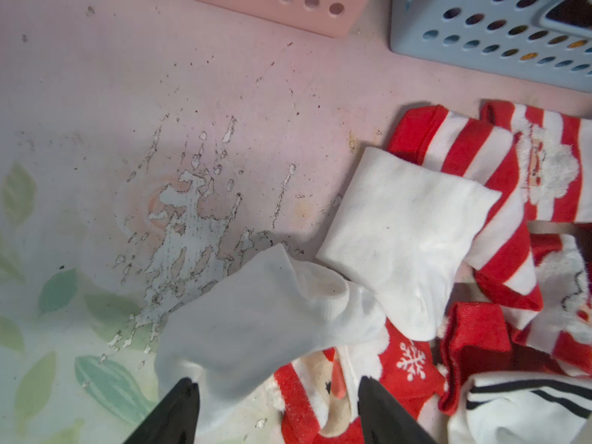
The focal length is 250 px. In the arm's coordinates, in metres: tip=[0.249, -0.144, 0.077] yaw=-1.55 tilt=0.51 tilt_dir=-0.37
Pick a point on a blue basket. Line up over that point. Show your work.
Blue basket: pixel (494, 36)
Where the gripper would land: (270, 353)
Offset right in the image ~ 0.134 m
Offset up in the image ~ 0.161 m
Image right, in the arm's axes = (cos(yaw), sin(yaw)) = (cos(-1.55), sin(-1.55)) = (0.021, -1.000)
Image up, in the arm's axes = (-sin(yaw), cos(yaw)) = (1.000, 0.021)
Move = offset right * image right + offset up * image up = 0.134 * (0.021, -1.000) + 0.161 * (1.000, 0.021) = (0.164, -0.131) m
New position = tip + move = (0.249, -0.144) + (0.164, -0.131) = (0.413, -0.275) m
Length of the move = sqrt(0.164**2 + (-0.131)**2) = 0.210 m
Lined up already (within 0.02 m)? 0.210 >= 0.02, so no
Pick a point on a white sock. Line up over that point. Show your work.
White sock: pixel (410, 217)
Where the gripper would land: (270, 353)
Offset right in the image ~ 0.089 m
Offset up in the image ~ 0.061 m
Image right, in the arm's axes = (cos(yaw), sin(yaw)) = (cos(-1.55), sin(-1.55)) = (0.021, -1.000)
Image up, in the arm's axes = (-sin(yaw), cos(yaw)) = (1.000, 0.021)
Move = offset right * image right + offset up * image up = 0.089 * (0.021, -1.000) + 0.061 * (1.000, 0.021) = (0.063, -0.088) m
New position = tip + move = (0.249, -0.144) + (0.063, -0.088) = (0.312, -0.232) m
Length of the move = sqrt(0.063**2 + (-0.088)**2) = 0.108 m
Lined up already (within 0.02 m)? 0.108 >= 0.02, so no
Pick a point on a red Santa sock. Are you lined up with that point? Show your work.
Red Santa sock: pixel (574, 172)
Where the gripper would land: (270, 353)
Offset right in the image ~ 0.236 m
Offset up in the image ~ 0.096 m
Image right, in the arm's axes = (cos(yaw), sin(yaw)) = (cos(-1.55), sin(-1.55)) = (0.021, -1.000)
Image up, in the arm's axes = (-sin(yaw), cos(yaw)) = (1.000, 0.021)
Move = offset right * image right + offset up * image up = 0.236 * (0.021, -1.000) + 0.096 * (1.000, 0.021) = (0.101, -0.234) m
New position = tip + move = (0.249, -0.144) + (0.101, -0.234) = (0.350, -0.378) m
Length of the move = sqrt(0.101**2 + (-0.234)**2) = 0.255 m
Lined up (within 0.02 m)? 0.255 >= 0.02, so no
